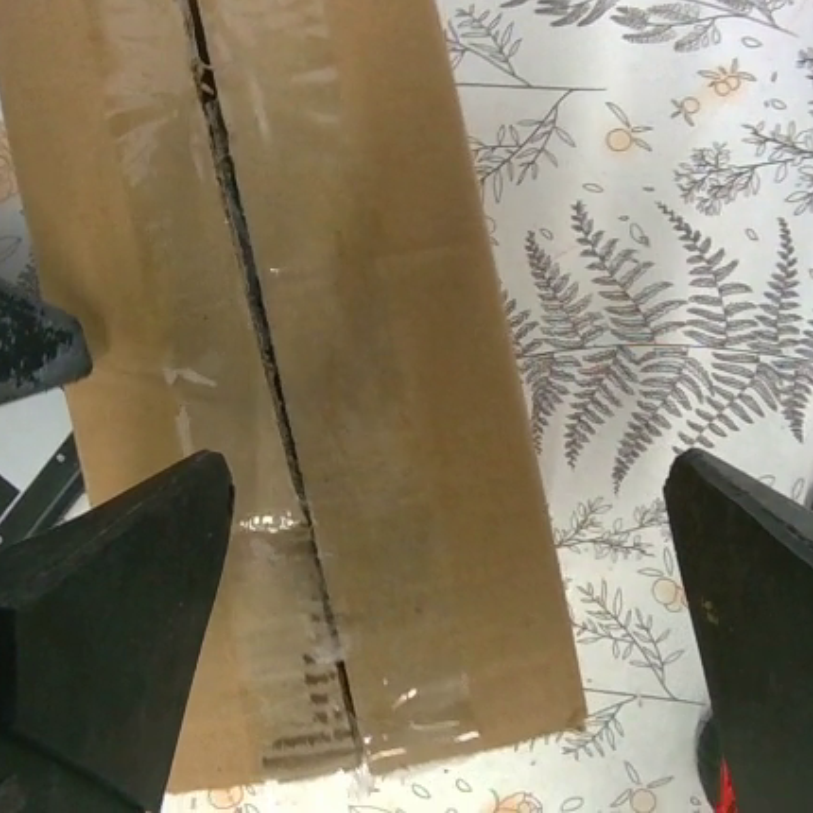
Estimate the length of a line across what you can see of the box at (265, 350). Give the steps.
Physical span ≈ 9.3 cm
Endpoints: (67, 394), (499, 299)
Span in pixels = √((499 − 67)² + (394 − 299)²) = 442 px
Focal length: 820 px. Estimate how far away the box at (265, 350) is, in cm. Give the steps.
Distance from the camera = focal length × physical span ÷ span in pixels = 820 × 9.3 ÷ 442 = 17.3 cm
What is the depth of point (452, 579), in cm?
16.8
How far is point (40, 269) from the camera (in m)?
0.172
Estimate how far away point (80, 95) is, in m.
0.167
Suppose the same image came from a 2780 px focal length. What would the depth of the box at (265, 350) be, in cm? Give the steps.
Distance from the camera = focal length × physical span ÷ span in pixels = 2780 × 9.3 ÷ 442 = 58.5 cm
